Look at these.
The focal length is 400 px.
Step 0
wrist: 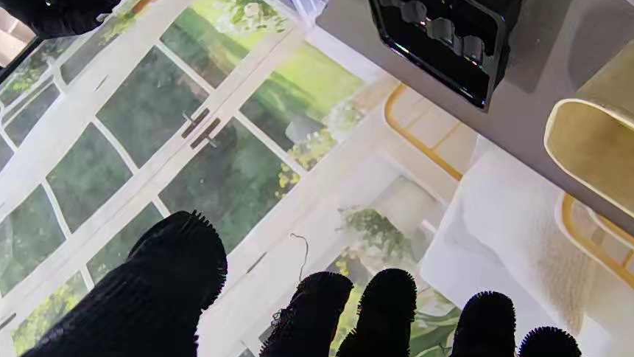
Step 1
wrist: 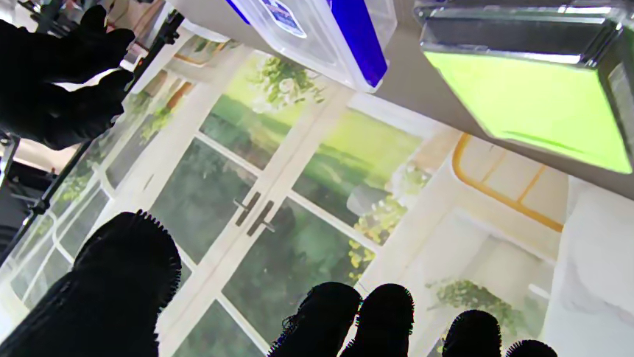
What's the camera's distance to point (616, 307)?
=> 40.5 centimeters
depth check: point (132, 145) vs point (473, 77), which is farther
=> Point (132, 145)
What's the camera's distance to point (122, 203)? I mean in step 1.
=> 91.7 centimeters
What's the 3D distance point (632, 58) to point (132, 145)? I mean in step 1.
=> 99.1 centimeters
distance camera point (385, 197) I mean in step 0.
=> 56.2 centimeters
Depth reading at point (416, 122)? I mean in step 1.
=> 61.5 centimeters
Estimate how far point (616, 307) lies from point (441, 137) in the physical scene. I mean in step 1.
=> 29.7 centimeters
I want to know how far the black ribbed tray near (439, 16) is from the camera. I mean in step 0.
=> 34.1 centimeters
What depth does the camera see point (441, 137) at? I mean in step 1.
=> 58.4 centimeters
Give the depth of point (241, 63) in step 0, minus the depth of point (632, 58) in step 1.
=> 55.3 centimeters
